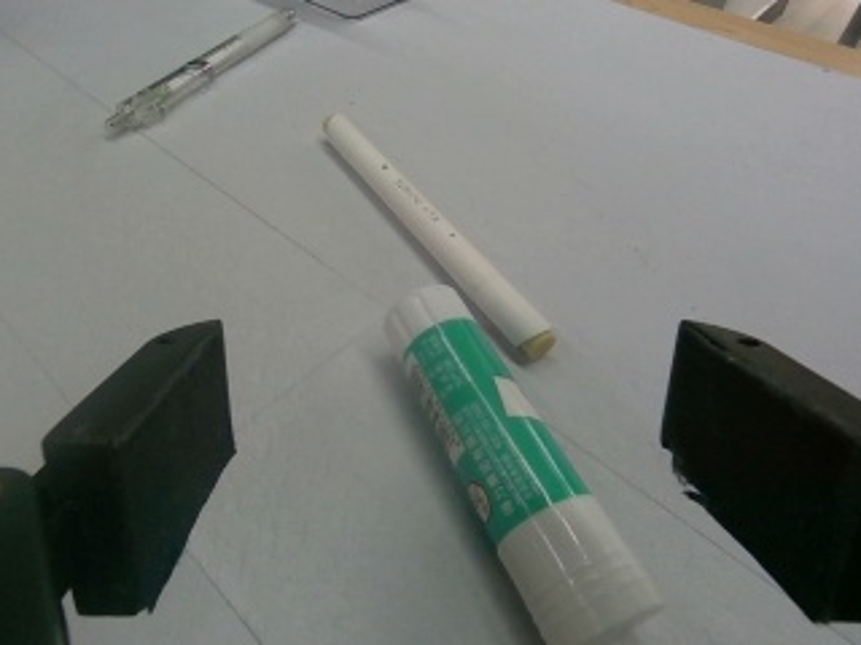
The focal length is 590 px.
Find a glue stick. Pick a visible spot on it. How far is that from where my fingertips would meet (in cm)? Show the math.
Where the fingertips would meet: at (440, 355), depth: about 11.2 cm
Glue stick: at (504, 450), depth: about 13.8 cm
Forward = object depth - fingertip depth = 13.8 - 11.2 = 2.6 cm
Right of the fingertips: about 1.7 cm
Down from the fingertips: about 2.4 cm
Distance = sqrt(forward^2 + right^2 + down^2) = sqrt(2.6^2 + 1.7^2 + 2.4^2) = 3.9 cm
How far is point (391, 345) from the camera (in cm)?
17.3
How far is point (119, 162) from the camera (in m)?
0.252
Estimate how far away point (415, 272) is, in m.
0.210
